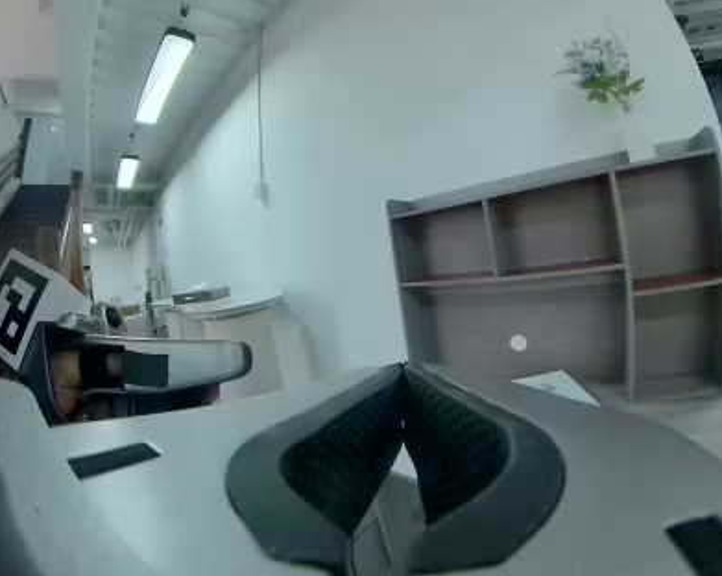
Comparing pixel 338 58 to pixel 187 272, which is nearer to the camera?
pixel 338 58

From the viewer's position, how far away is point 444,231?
858mm

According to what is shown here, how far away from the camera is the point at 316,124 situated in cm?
119.7

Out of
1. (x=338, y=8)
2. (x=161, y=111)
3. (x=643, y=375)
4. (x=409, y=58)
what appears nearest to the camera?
(x=643, y=375)

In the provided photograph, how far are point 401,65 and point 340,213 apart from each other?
25.65 inches

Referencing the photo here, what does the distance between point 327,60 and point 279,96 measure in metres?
0.43

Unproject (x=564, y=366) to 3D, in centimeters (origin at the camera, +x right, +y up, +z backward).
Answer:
(56.6, -25.0, -67.9)

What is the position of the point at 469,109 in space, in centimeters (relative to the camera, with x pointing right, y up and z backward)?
(32.9, 54.9, -70.6)

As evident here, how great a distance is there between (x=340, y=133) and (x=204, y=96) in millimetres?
2224

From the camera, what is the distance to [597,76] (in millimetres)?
343

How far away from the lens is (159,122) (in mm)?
2518

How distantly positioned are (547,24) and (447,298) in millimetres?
928

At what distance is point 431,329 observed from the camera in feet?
3.13

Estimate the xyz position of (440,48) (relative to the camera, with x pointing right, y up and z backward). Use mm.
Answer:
(251, 818, -715)

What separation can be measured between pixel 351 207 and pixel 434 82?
23.04 inches

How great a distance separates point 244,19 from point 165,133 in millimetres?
2055

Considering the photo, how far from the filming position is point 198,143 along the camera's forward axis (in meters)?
2.44

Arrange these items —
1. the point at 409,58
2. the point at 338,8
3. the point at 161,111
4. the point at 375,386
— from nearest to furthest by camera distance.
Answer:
the point at 375,386 < the point at 409,58 < the point at 338,8 < the point at 161,111

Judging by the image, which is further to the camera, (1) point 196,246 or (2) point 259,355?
(1) point 196,246

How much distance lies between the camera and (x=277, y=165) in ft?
4.78

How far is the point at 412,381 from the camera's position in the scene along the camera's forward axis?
0.10 metres

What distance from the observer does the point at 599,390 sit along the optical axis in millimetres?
576

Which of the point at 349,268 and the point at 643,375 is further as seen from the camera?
the point at 349,268
